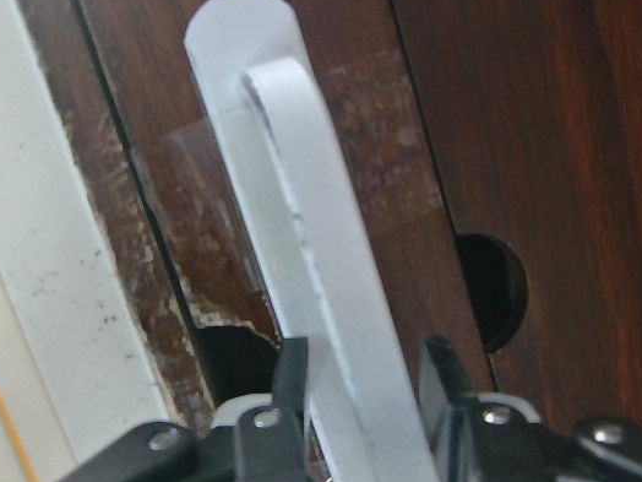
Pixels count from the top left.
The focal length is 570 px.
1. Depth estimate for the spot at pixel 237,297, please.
Approximately 16 cm.
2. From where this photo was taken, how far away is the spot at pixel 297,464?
It's 9 cm away.
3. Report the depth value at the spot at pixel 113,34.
14 cm, roughly.
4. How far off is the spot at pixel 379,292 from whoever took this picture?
Depth: 13 cm.
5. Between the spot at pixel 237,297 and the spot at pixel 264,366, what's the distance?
About 2 cm.
